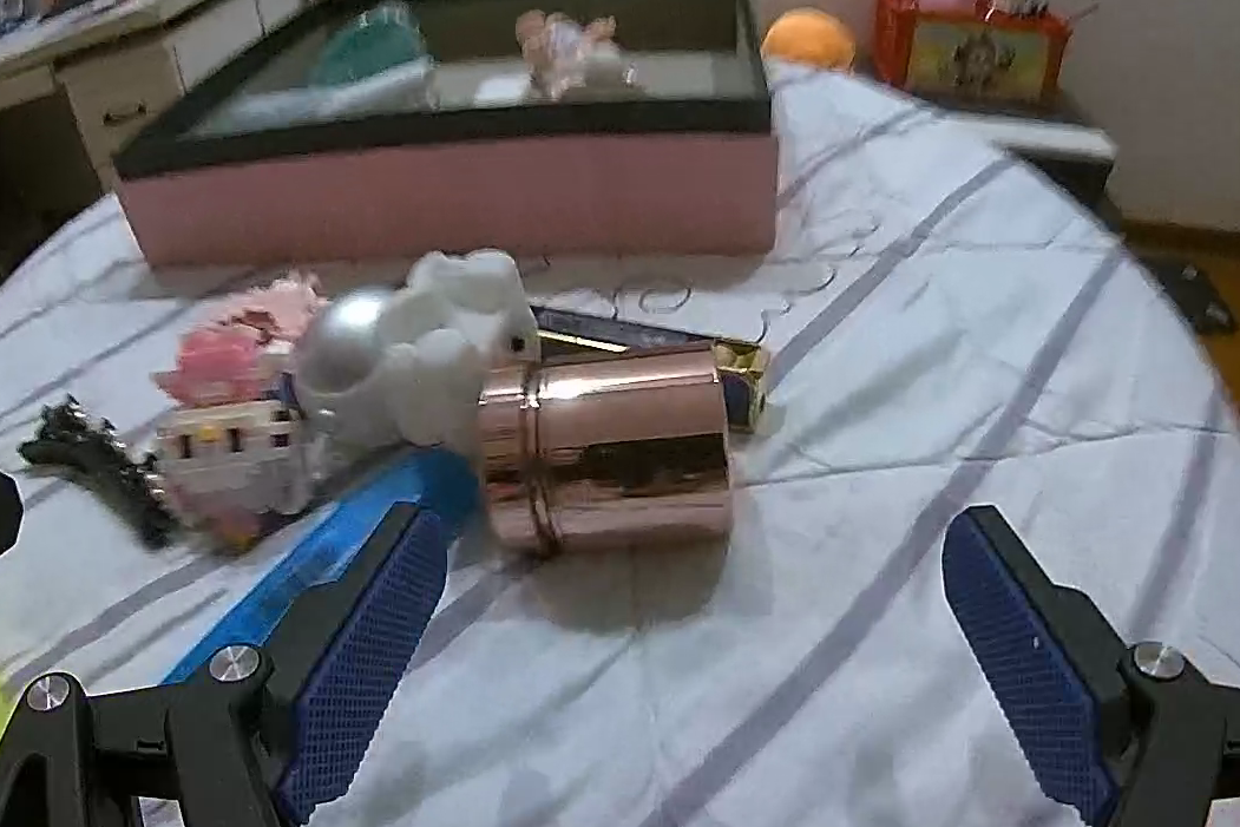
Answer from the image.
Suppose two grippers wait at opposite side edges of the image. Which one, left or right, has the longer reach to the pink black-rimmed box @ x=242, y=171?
right
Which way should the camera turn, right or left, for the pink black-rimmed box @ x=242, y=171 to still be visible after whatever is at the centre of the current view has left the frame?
left
